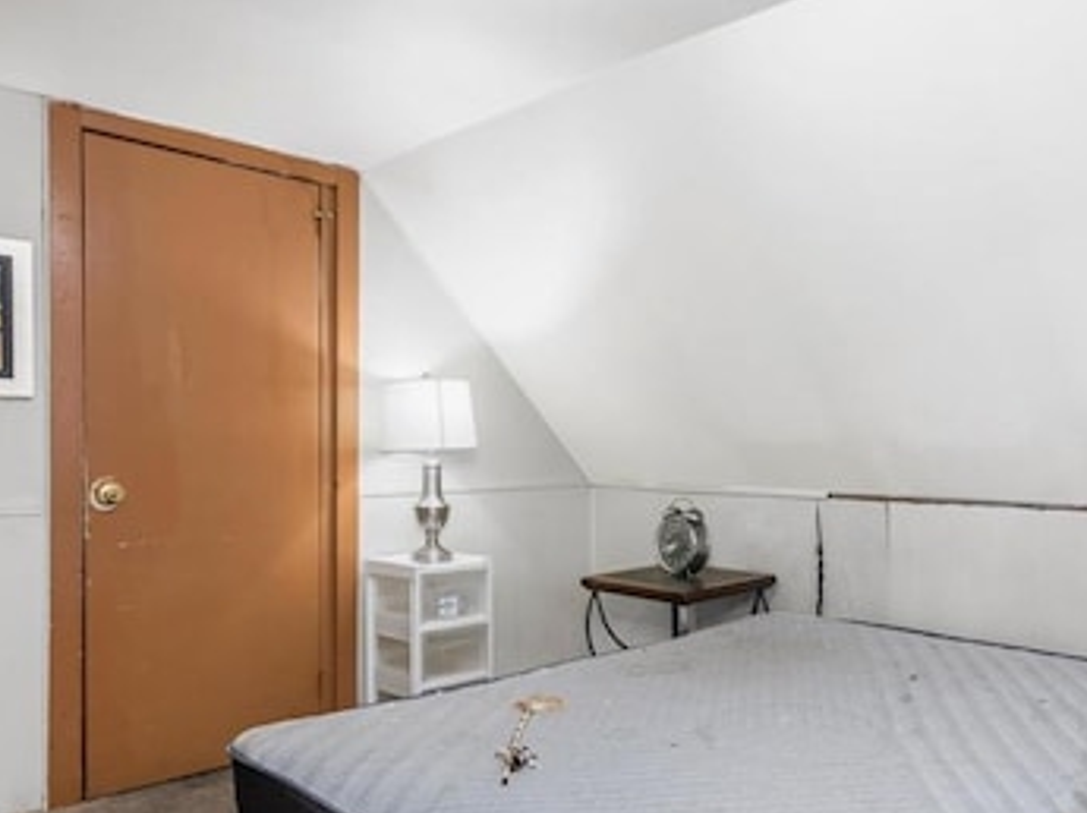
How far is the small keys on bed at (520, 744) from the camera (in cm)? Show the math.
Endpoints: (542, 695), (503, 786)
Actual size ≈ 19.7 cm
Size in pixels = sqrt((542 - 503)^2 + (786 - 695)^2) = 99 px
Focal length ≈ 980 px
Depth = focal length * actual size / size in pixels = 980 * 19.7 / 99 = 195.0 cm
